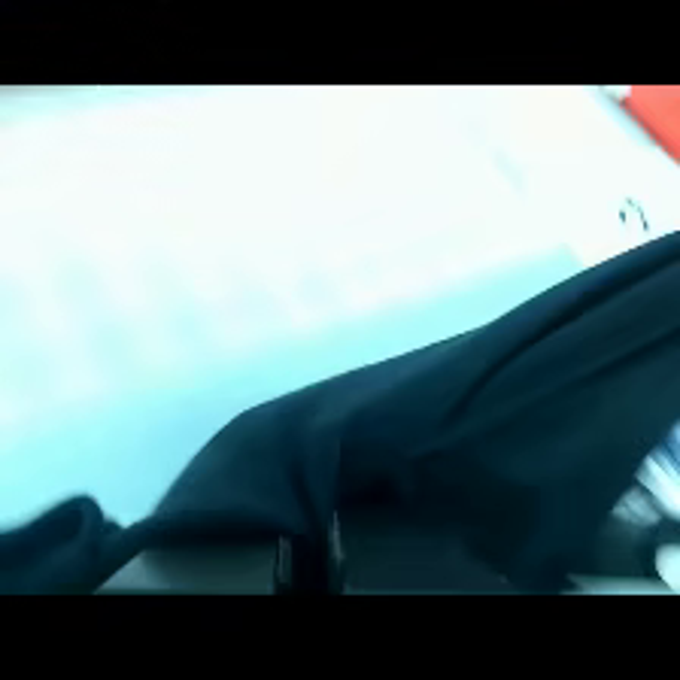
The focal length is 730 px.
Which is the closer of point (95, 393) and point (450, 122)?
point (95, 393)

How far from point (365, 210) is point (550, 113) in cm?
41.3

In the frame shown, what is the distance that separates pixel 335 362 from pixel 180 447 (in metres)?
0.183

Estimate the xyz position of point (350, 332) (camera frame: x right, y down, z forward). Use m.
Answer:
(0.034, -0.020, 0.743)

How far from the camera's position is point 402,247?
32.57 inches

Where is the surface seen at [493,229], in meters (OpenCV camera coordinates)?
(0.218, -0.152, 0.903)

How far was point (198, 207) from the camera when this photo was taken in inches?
29.12

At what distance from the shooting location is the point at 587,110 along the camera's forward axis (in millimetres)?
1107

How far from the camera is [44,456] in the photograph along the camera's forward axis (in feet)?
1.849

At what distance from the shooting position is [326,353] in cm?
71.9

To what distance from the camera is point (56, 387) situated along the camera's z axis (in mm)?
595

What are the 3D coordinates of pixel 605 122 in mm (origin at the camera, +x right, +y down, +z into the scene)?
(440, -350, 1112)

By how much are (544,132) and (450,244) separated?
0.306 metres

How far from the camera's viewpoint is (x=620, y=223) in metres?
1.012

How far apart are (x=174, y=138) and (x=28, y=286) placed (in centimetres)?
24.3

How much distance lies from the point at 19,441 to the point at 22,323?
108 millimetres

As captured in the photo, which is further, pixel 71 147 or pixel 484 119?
pixel 484 119

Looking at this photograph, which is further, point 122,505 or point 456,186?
point 456,186

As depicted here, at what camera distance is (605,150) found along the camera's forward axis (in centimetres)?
107.9

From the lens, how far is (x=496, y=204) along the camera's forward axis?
92.5 centimetres

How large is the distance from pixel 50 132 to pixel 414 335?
0.418m
